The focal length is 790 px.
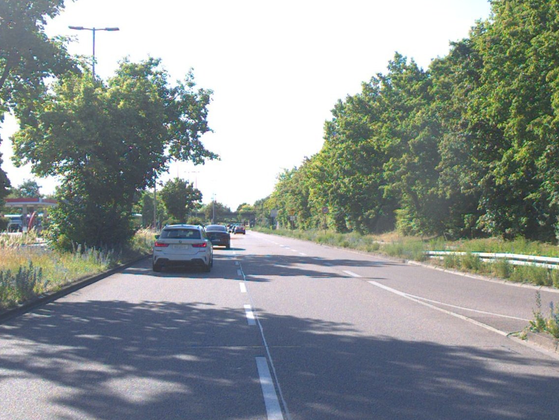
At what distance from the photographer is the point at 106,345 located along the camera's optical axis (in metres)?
9.93

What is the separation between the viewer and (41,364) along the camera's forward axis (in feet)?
28.2

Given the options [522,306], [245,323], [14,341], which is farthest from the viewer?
[522,306]

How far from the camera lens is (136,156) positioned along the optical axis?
1346 inches

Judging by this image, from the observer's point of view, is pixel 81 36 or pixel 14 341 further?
pixel 81 36

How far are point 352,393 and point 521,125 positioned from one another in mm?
24073

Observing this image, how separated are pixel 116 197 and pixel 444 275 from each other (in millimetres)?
14820

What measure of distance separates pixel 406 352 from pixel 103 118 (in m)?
23.3

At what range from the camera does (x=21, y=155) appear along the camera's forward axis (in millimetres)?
30333

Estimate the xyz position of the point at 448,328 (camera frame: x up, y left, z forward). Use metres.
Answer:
(-1.68, -2.51, 11.66)

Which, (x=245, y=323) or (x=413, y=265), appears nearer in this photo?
(x=245, y=323)

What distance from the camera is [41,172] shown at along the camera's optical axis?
30749mm

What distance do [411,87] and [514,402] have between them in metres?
44.0

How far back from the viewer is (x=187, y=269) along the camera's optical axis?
1022 inches

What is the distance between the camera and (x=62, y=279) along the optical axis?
1767 cm

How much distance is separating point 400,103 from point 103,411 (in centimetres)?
4595

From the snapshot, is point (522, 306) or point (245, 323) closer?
point (245, 323)

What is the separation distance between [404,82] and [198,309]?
1537 inches

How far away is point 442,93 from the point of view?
45.5 m

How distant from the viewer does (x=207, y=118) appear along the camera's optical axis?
151ft

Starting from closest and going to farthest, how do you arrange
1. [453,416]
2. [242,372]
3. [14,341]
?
1. [453,416]
2. [242,372]
3. [14,341]

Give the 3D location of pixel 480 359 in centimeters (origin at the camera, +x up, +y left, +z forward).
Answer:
(-165, -234, 910)

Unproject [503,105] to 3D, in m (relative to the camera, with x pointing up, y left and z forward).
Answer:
(3.90, -8.76, 30.68)
